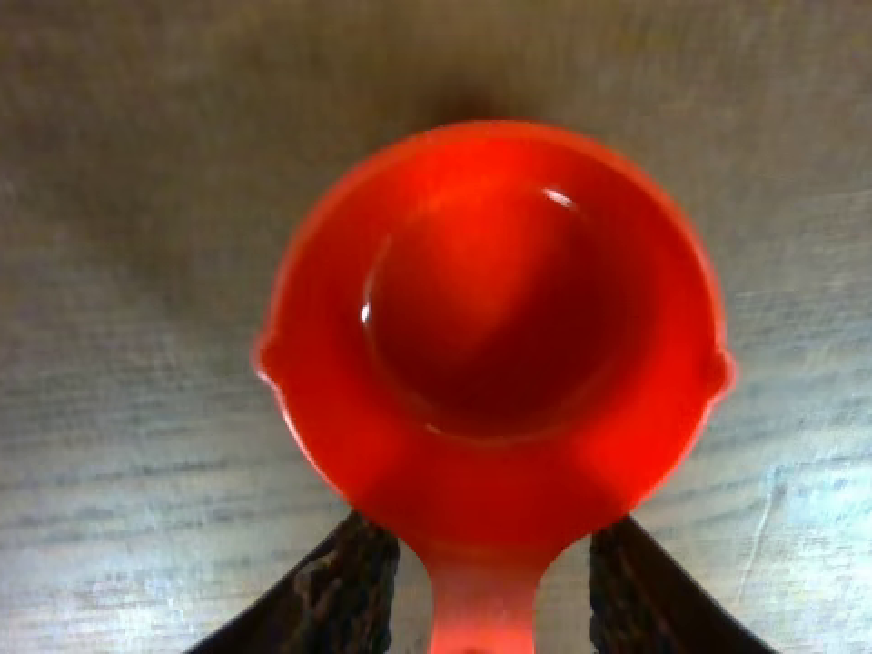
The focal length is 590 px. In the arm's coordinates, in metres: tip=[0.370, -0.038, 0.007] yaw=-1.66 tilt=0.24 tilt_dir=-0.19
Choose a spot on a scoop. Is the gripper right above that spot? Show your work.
Scoop: pixel (496, 366)
Going straight down, the gripper lands at: (497, 536)
Error right in the image ≈ 0.000 m
Error up in the image ≈ 0.024 m
Image right, in the arm's axes = (cos(yaw), sin(yaw)) = (cos(-1.66), sin(-1.66)) = (-0.089, -0.996)
Image up, in the arm's axes = (-sin(yaw), cos(yaw)) = (0.996, -0.089)
Move = error right × image right + error up × image up = 0.000 × (-0.089, -0.996) + 0.024 × (0.996, -0.089) = (0.024, -0.002) m
Goal = tip + move = (0.370, -0.038) + (0.024, -0.002) = (0.394, -0.040) m
Length of the move = √(0.024² + (-0.002)²) = 0.024 m
Lined up (within 0.02 m)? 0.024 ≥ 0.02, so no
